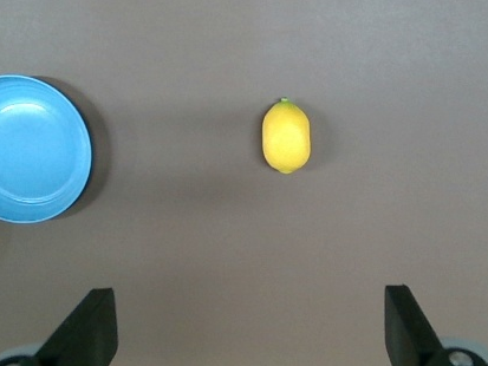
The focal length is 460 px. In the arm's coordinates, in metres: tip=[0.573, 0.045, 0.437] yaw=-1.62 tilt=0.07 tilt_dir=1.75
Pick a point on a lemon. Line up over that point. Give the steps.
Lemon: pixel (285, 122)
Spot straight below the gripper: (290, 136)
Gap right in the picture ≈ -0.006 m
Gap up in the picture ≈ 0.016 m
Picture right, in the arm's axes = (cos(yaw), sin(yaw)) = (cos(-1.62), sin(-1.62)) = (-0.049, -0.999)
Picture up, in the arm's axes = (-sin(yaw), cos(yaw)) = (0.999, -0.049)
Move = gap right × picture right + gap up × picture up = -0.006 × (-0.049, -0.999) + 0.016 × (0.999, -0.049) = (0.016, 0.005) m
Goal = tip + move = (0.573, 0.045) + (0.016, 0.005) = (0.589, 0.050) m
Length of the move = √(0.016² + 0.005²) = 0.017 m
Lined up before the move (within 0.02 m)? 0.017 < 0.02, so yes
